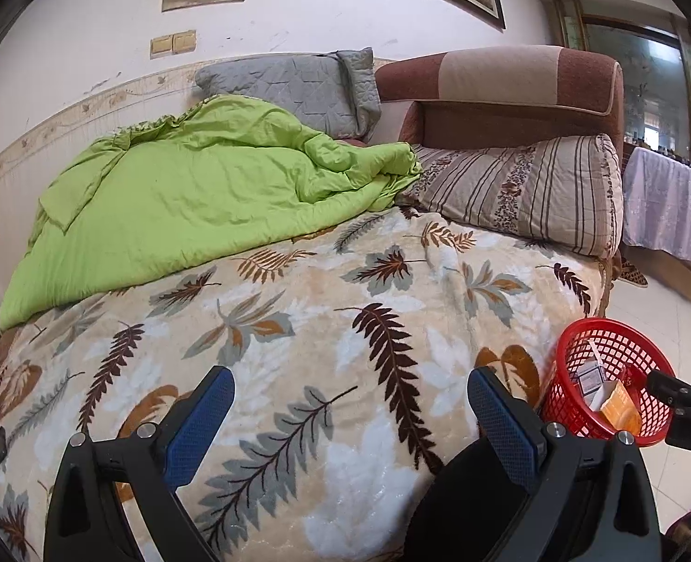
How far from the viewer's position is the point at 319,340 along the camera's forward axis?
0.321 meters

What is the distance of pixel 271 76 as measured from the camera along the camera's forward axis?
0.739m

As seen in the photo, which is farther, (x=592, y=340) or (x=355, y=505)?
(x=592, y=340)

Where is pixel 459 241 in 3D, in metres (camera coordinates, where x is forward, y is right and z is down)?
(0.544, 0.232, -0.080)

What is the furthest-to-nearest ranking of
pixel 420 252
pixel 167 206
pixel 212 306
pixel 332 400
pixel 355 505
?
pixel 167 206, pixel 420 252, pixel 212 306, pixel 332 400, pixel 355 505

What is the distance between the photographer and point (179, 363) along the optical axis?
301mm

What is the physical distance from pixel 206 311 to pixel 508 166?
75.1cm

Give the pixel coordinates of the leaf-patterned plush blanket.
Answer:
[307,311]

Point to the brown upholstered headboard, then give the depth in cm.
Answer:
[502, 88], 57.6 cm

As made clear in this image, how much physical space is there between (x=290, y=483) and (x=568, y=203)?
2.092 feet

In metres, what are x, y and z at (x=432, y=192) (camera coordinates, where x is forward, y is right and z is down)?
(0.693, 0.224, -0.230)

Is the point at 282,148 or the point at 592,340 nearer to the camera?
the point at 592,340

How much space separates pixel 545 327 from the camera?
30.0 cm

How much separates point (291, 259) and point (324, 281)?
8.1cm

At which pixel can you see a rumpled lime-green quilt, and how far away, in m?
(177, 200), 0.579 m

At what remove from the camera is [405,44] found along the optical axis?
104.3 cm

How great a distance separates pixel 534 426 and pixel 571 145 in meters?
0.736

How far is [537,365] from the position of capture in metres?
0.261

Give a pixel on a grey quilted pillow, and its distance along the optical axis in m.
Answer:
(298, 88), 0.797 m

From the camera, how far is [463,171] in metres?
0.686

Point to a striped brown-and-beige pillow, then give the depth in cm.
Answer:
(530, 190), 51.5 cm

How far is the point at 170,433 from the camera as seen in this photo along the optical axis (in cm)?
6.3
